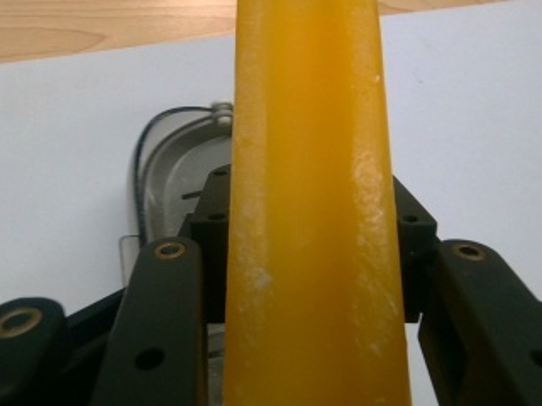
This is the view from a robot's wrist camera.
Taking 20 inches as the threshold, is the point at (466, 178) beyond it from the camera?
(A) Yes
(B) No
(B) No

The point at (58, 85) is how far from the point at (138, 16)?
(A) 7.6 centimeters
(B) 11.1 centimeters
(A) 7.6 centimeters

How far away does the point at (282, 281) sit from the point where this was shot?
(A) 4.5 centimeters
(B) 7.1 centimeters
(B) 7.1 centimeters

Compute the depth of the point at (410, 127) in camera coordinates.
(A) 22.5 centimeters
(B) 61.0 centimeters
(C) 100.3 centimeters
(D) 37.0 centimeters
(A) 22.5 centimeters

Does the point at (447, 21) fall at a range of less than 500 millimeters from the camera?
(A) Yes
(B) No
(A) Yes

